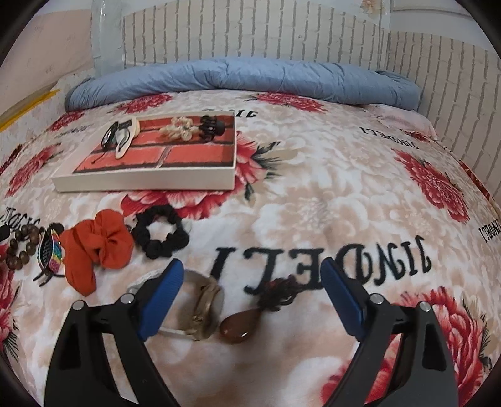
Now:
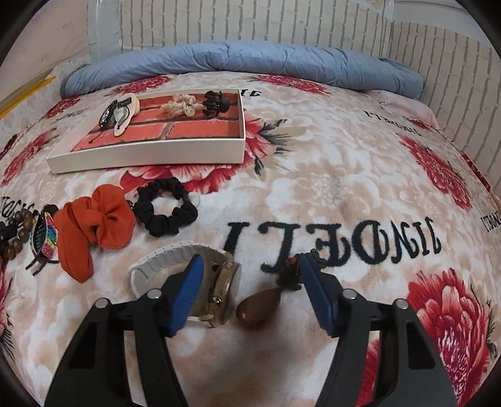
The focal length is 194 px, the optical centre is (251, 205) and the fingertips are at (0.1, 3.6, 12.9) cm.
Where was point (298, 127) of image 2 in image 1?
[291, 150]
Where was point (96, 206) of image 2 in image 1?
[98, 229]
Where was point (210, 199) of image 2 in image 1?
[201, 225]
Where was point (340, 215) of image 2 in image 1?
[324, 240]
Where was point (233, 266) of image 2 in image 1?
[215, 288]
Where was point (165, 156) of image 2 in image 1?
[161, 183]
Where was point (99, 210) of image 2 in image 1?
[101, 233]
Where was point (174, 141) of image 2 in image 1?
[170, 169]
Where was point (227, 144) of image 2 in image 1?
[219, 173]
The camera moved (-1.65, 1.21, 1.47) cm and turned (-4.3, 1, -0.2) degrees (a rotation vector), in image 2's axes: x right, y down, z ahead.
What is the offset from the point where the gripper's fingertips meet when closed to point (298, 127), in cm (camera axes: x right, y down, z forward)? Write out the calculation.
Match in image 1: (291, 150)
Lens distortion: small
Corrected for the turn = (291, 150) rotated by (4.3, -1, 0.2) degrees = (289, 134)
Shift in x = 289 − 298 = -9 px, too small to triangulate
Depth ≈ 31.6 cm
Right of the camera ≈ 8.4 cm
Down from the camera ≈ -13.8 cm
From the fingertips = (right, down, depth) − fingertips = (8.4, -13.8, 31.6) − (0.1, 3.6, 12.9) = (8.3, -17.4, 18.7) cm
Between the fingers? no
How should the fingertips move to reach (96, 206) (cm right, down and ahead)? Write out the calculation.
Match in image 1: (98, 229)
Lens distortion: too large to triangulate
Depth ≈ 13.6 cm
Right of the camera ≈ -14.3 cm
Down from the camera ≈ 0.1 cm
From the fingertips = (right, down, depth) − fingertips = (-14.3, 0.1, 13.6) − (0.1, 3.6, 12.9) = (-14.4, -3.5, 0.7) cm
Between the fingers? no
